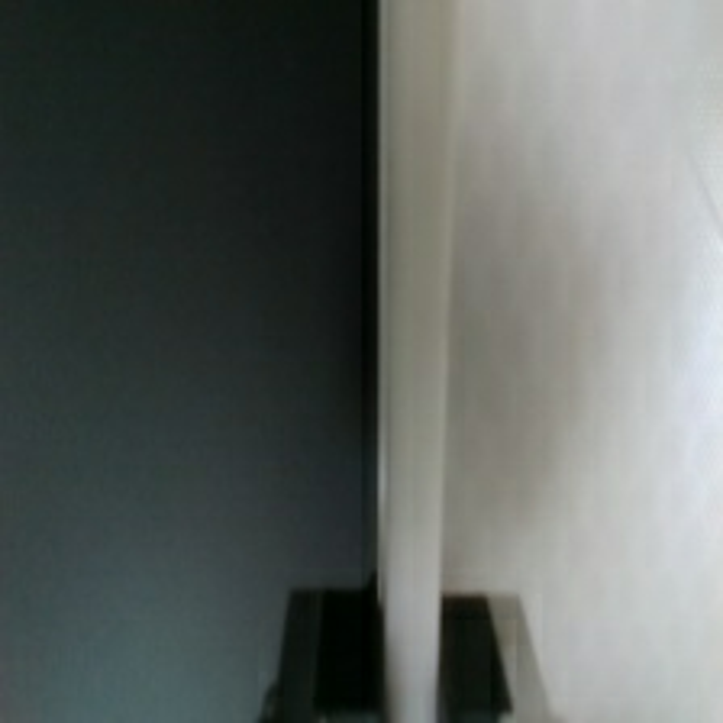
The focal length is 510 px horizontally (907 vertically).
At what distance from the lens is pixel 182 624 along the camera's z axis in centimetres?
10.2

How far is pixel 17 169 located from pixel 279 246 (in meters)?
0.042

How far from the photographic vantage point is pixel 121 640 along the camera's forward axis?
0.103 meters

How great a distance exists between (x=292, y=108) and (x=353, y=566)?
0.161 ft

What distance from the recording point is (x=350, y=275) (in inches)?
3.41

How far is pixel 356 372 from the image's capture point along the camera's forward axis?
9.1 centimetres

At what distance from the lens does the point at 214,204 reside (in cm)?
8.3

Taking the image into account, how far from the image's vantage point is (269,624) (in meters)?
0.102

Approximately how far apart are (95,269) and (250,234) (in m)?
0.026

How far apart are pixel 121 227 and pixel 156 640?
4.8 centimetres

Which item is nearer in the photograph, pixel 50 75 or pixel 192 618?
pixel 50 75

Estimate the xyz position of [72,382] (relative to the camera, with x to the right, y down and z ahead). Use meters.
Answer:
(-0.052, 0.003, 0.090)

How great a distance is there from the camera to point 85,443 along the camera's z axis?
9.3cm

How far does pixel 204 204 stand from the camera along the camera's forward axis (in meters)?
0.083

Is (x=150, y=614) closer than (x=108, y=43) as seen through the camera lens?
No

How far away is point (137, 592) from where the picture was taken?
100mm

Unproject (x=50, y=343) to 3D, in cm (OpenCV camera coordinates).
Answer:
(-5.5, -0.1, 8.9)

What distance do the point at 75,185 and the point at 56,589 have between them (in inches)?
1.85

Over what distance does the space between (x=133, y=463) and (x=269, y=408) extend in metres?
0.026

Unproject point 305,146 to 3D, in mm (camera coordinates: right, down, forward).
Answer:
(-10, -19, 82)
